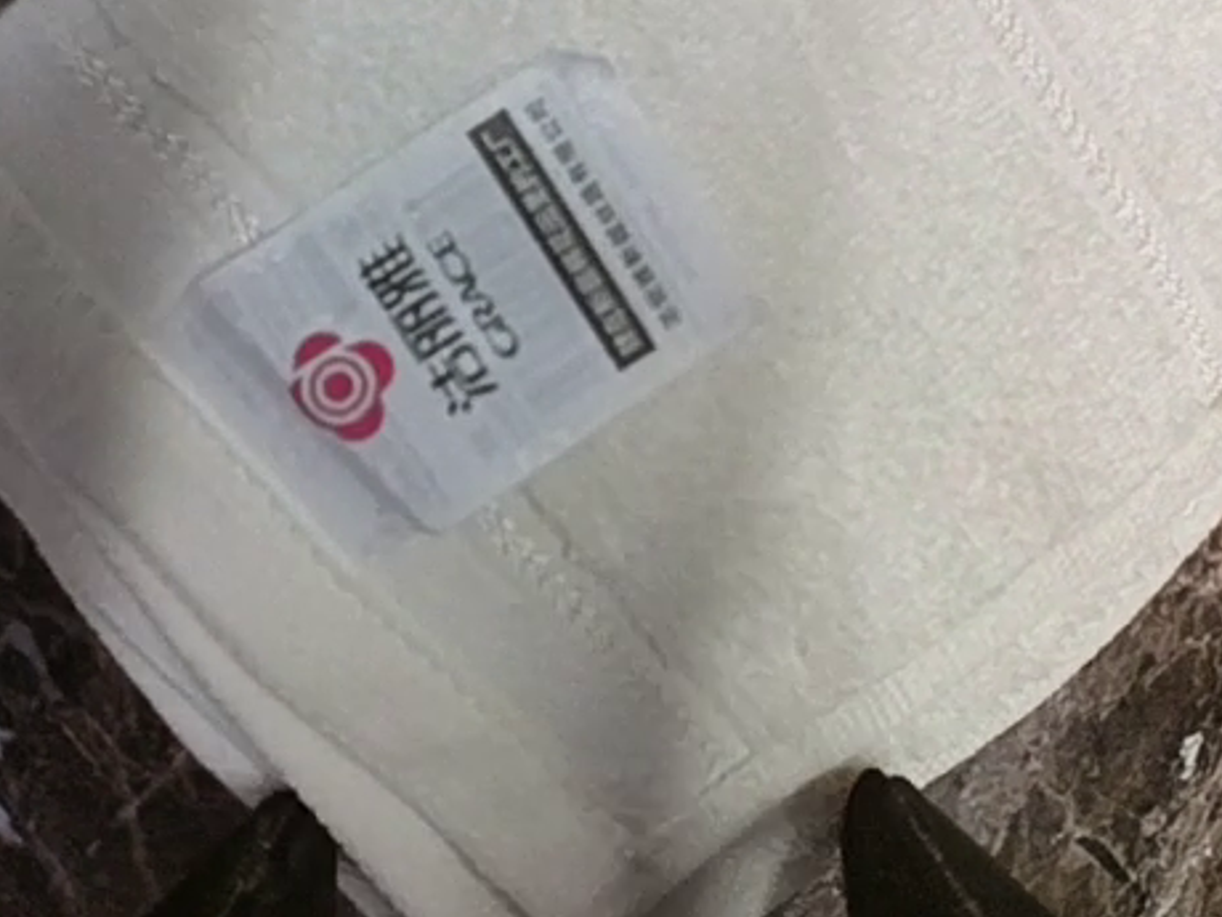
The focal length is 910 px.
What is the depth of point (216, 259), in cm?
9.0
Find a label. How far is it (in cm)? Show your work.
Position in the image: (506, 283)
Endpoints: (262, 445), (680, 172)
Span in the image = sqrt((680 - 262)^2 + (445 - 172)^2) = 499 px
Physical span ≈ 5.3 cm
Depth = focal length * physical span / span in the image = 910 * 5.3 / 499 = 9.7 cm
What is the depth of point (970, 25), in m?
0.095
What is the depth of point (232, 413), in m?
0.092
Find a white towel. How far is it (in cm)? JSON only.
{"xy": [973, 57], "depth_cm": 9.5}
